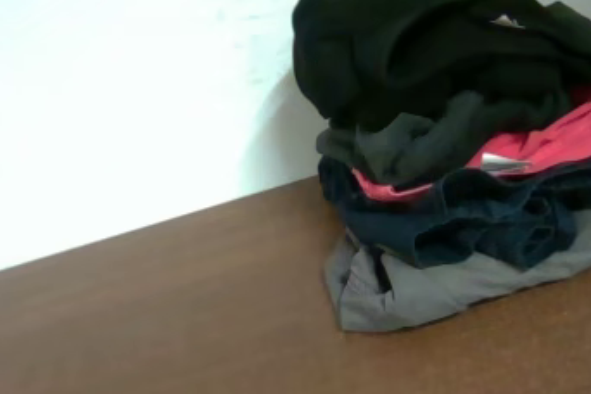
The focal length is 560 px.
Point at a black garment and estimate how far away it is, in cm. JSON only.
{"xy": [432, 38], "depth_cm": 37.8}
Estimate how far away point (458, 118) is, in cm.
37.3
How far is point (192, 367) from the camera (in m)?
0.398
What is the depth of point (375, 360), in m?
0.359
